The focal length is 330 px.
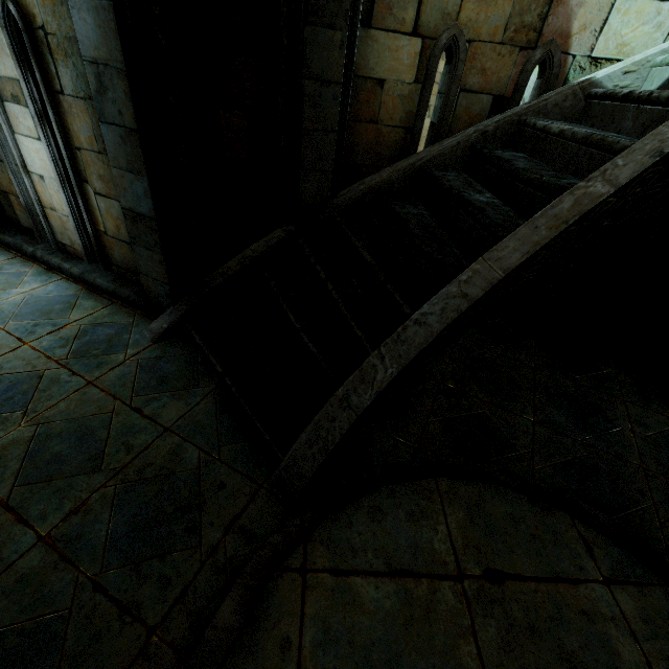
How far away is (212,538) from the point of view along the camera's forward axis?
217 cm

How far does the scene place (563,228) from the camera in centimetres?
166

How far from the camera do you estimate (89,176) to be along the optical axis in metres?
3.52

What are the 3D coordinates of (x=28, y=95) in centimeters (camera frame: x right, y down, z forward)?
(-297, -232, 324)

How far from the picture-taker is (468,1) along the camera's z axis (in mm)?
3098

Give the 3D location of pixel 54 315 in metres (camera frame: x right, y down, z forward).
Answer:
(-3.08, -0.21, 3.69)

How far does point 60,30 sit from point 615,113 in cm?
443

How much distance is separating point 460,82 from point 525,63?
61 centimetres

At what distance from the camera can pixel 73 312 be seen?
377 centimetres

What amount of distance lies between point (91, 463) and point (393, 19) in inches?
180

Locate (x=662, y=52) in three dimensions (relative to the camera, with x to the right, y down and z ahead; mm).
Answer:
(2711, -2331, 2768)

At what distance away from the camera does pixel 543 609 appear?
2.08 m

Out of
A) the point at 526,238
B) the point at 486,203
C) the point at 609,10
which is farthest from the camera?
the point at 609,10

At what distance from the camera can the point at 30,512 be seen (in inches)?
85.0

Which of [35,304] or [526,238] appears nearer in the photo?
[526,238]

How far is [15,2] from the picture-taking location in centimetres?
278

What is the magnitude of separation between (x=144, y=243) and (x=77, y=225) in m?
1.43

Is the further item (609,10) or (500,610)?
(609,10)

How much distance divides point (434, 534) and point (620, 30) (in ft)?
15.3

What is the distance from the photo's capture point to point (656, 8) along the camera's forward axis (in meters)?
2.92

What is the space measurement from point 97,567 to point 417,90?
4776 millimetres

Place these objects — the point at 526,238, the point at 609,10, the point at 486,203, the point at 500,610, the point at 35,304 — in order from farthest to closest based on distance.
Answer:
1. the point at 35,304
2. the point at 609,10
3. the point at 486,203
4. the point at 500,610
5. the point at 526,238

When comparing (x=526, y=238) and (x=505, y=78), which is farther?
(x=505, y=78)
